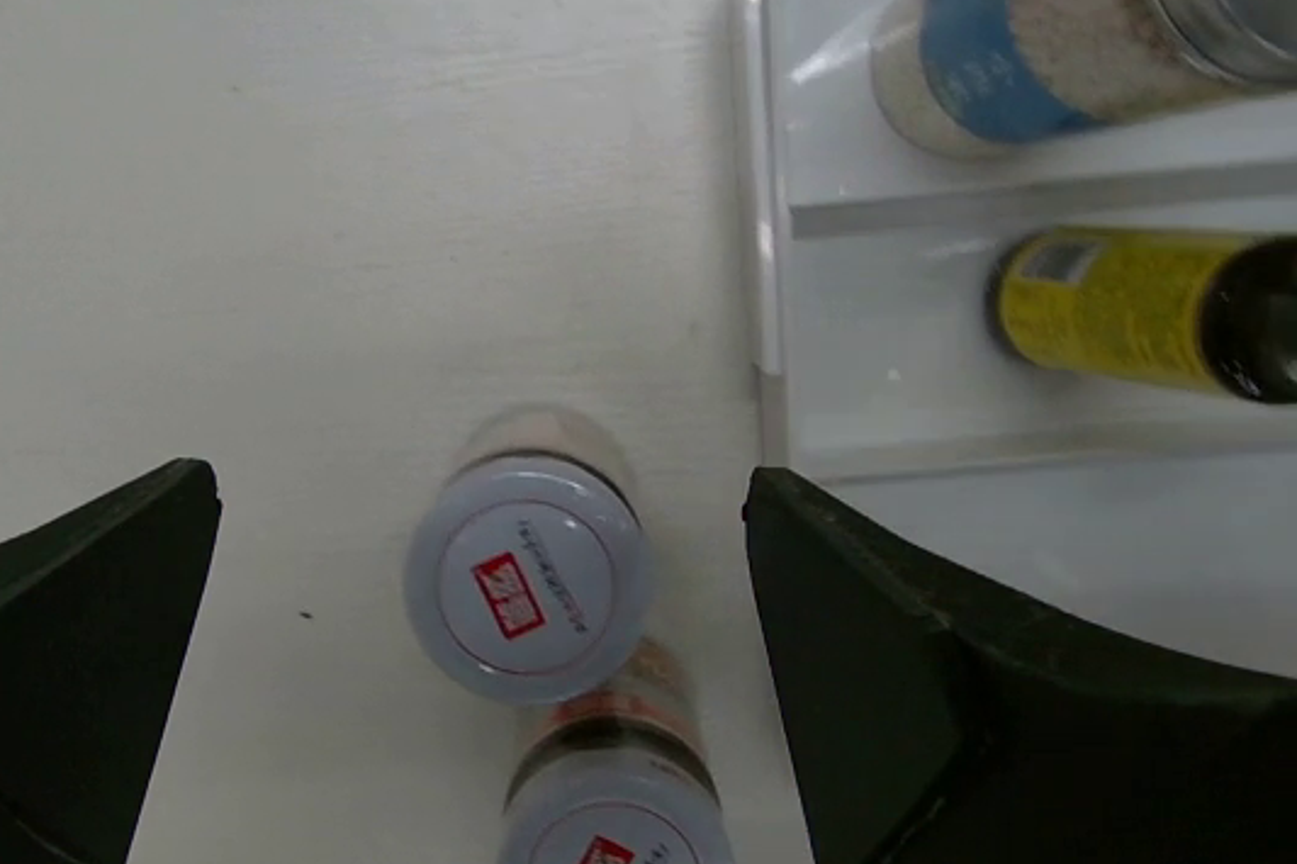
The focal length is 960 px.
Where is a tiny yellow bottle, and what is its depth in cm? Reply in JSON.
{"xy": [1191, 310], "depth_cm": 20.5}
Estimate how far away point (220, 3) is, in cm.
31.6
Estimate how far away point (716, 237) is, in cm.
31.2
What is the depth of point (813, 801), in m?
0.116
